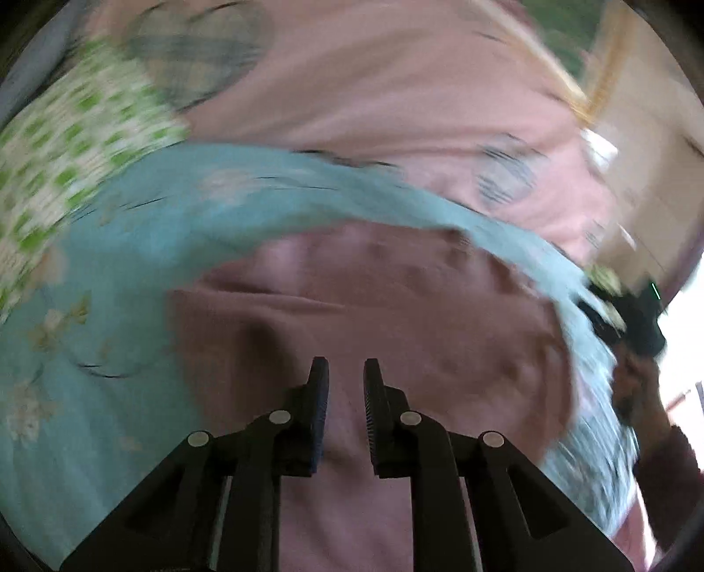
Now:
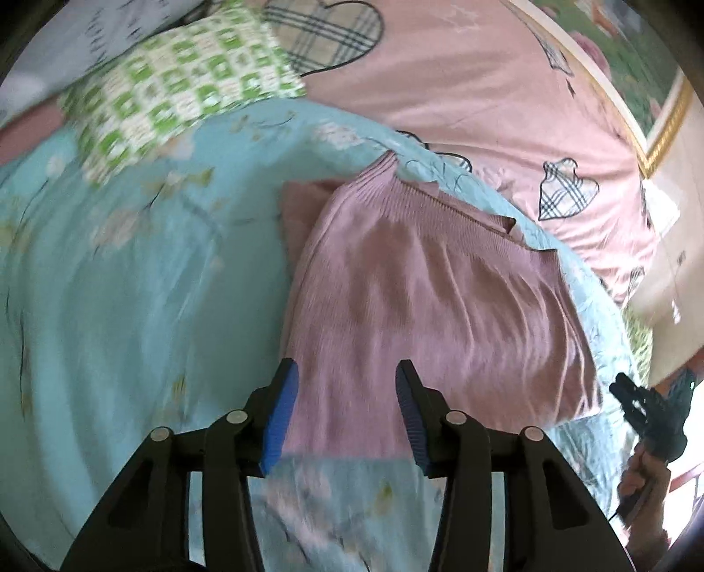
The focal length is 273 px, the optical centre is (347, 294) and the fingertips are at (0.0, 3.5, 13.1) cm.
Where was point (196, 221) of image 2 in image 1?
[89, 385]
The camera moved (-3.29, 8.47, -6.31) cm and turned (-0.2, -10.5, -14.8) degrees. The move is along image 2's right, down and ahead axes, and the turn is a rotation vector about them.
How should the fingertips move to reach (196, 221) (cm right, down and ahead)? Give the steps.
Same point in image 1: (89, 385)
Lens distortion: too large to triangulate
Depth ≈ 21.6 cm
Right of the camera ≈ -13.7 cm
Down from the camera ≈ -6.7 cm
Offset = (right, down, depth) − fingertips = (-13.7, -6.7, 21.6) − (0.0, 3.5, 13.1) = (-13.7, -10.2, 8.5) cm
Between the fingers? no
